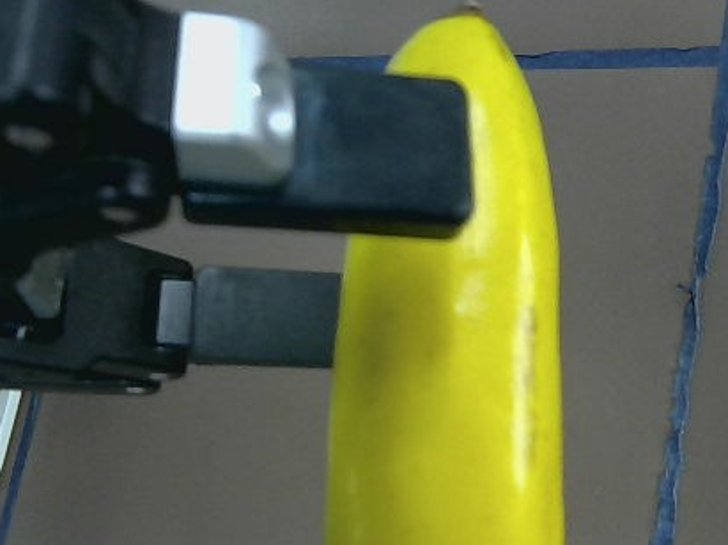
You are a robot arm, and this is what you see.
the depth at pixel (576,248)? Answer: approximately 15.4 inches
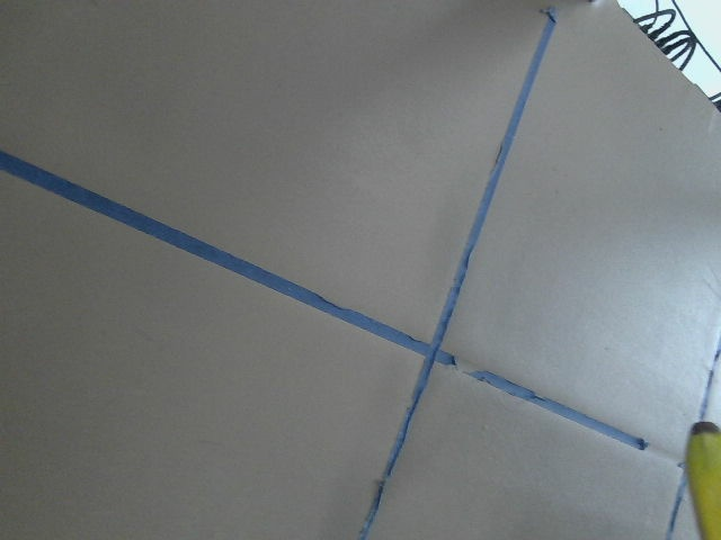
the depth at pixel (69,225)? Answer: approximately 11.6 inches
